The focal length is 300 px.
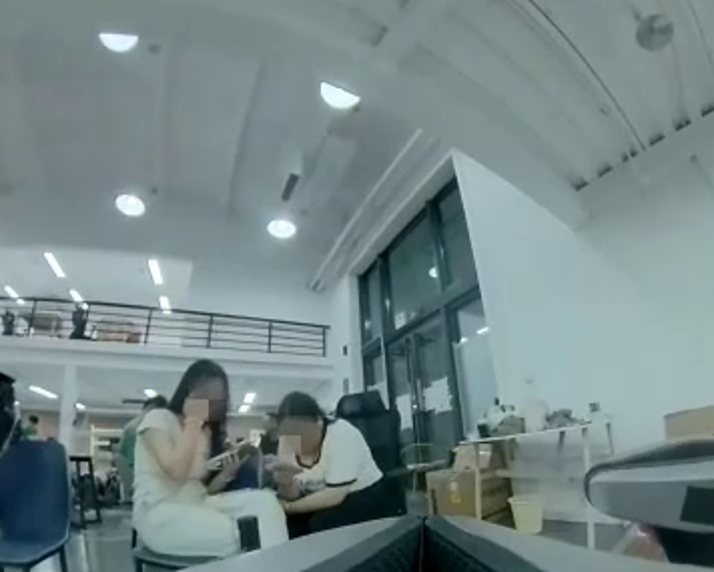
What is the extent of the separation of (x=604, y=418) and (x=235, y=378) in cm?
612.8

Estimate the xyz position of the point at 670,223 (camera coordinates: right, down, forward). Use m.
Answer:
(2.248, -0.631, 1.569)

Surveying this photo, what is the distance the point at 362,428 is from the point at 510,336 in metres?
1.857

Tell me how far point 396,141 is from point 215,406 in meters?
4.780

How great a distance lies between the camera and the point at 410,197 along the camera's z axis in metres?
5.029

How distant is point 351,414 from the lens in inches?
73.48

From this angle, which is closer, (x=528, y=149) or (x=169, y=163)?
(x=528, y=149)

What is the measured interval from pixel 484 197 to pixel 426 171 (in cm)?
146.9

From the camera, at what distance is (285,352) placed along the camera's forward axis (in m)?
6.468

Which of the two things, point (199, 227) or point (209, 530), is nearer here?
point (209, 530)

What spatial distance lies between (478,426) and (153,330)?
20.226 feet

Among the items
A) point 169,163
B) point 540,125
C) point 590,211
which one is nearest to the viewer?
point 540,125

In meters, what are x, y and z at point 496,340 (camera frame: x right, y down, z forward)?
(1.447, 0.527, 2.897)

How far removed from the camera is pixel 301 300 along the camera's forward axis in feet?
23.366

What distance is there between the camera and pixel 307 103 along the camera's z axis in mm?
4380

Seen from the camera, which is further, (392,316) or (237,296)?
(237,296)

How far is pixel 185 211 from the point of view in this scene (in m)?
6.168

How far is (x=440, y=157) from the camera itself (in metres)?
4.493

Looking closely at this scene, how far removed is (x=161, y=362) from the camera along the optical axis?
524.8 centimetres

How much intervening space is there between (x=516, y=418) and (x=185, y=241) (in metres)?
6.668

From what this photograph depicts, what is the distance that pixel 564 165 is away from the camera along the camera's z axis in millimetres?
2139

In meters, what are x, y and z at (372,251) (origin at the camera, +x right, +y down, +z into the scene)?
(0.292, -0.688, 6.196)

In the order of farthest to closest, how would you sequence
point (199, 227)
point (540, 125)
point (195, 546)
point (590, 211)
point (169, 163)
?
point (199, 227)
point (169, 163)
point (590, 211)
point (540, 125)
point (195, 546)
